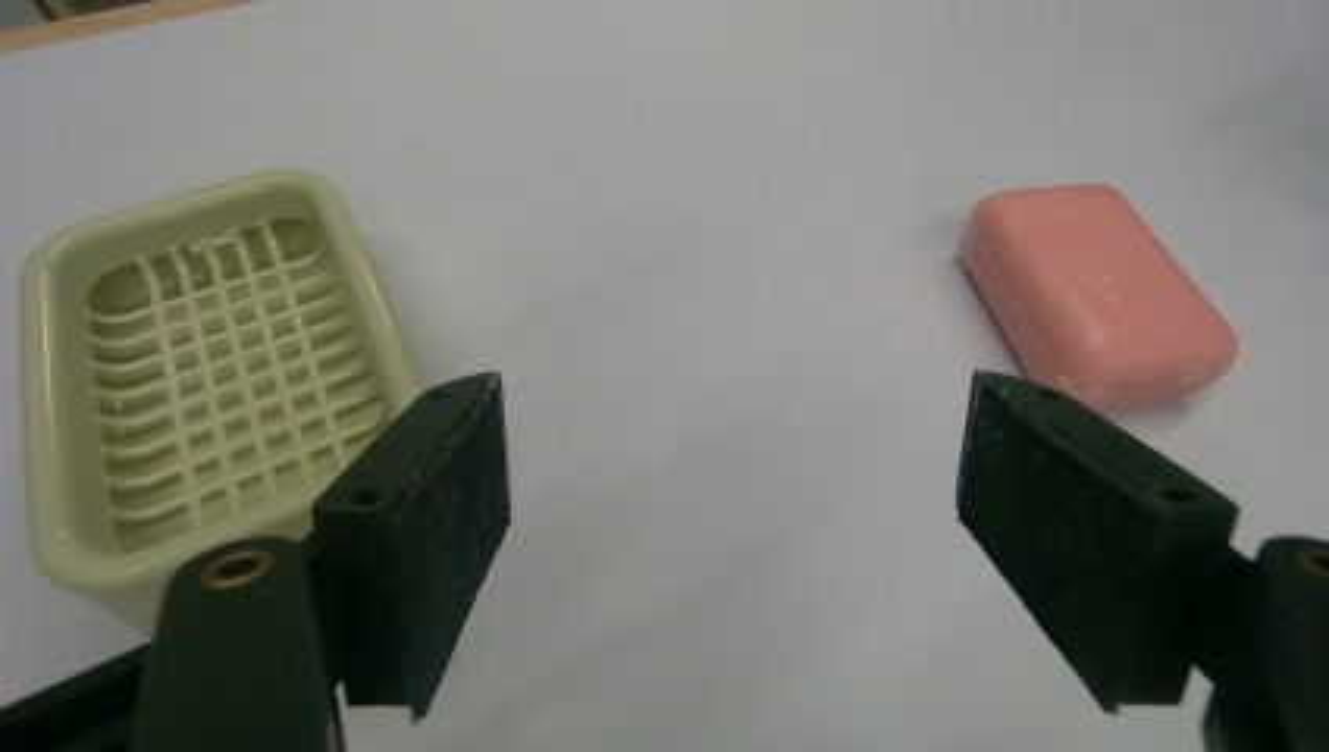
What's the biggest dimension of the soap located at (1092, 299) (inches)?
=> 3.3 in, roughly.
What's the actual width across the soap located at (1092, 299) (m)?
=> It measures about 0.058 m.
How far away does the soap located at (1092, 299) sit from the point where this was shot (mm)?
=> Maybe 199 mm.
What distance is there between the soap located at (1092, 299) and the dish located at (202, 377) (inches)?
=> Looks like 10.0 in.
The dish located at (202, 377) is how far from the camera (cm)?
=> The camera is 18.6 cm from the dish located at (202, 377).
